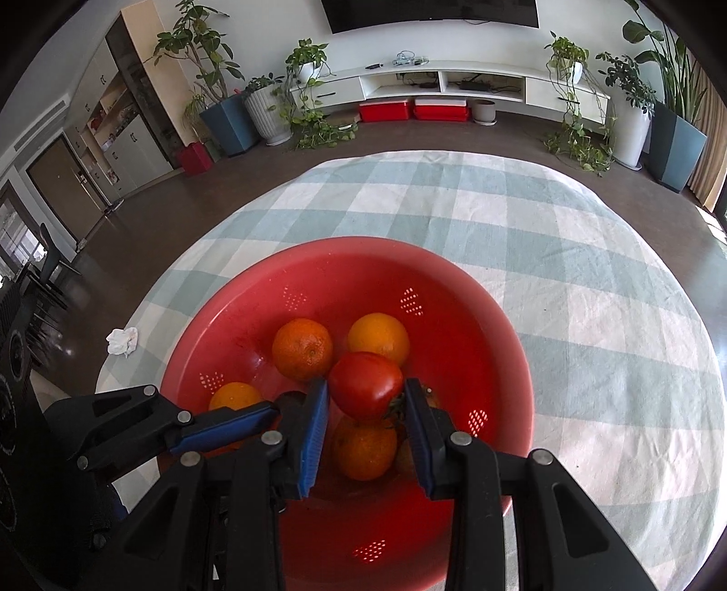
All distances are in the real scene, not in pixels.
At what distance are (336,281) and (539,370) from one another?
14.4 centimetres

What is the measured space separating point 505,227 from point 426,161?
0.15m

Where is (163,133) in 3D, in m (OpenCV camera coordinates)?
(-2.174, -1.965, 1.924)

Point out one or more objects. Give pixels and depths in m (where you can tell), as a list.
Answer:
- orange [363,447]: 0.121 m
- larger red tomato [365,384]: 0.113 m
- red colander bowl [508,345]: 0.109 m
- crumpled white tissue [122,341]

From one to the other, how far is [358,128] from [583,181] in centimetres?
145.0

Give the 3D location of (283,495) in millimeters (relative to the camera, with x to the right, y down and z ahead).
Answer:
(-24, 53, 68)

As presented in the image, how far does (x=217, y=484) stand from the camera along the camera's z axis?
0.207ft

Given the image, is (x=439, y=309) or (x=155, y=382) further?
(x=155, y=382)

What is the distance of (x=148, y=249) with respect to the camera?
153.1 centimetres

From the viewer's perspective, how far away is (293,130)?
1792 mm

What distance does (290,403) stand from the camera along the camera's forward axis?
0.15 meters

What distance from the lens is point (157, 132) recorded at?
189.6 centimetres

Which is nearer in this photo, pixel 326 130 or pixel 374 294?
pixel 374 294

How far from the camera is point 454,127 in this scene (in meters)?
1.37

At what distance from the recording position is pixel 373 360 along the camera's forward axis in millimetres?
120

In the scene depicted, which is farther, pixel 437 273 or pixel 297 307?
pixel 297 307

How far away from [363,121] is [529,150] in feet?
3.83

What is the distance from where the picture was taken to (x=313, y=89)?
1369mm
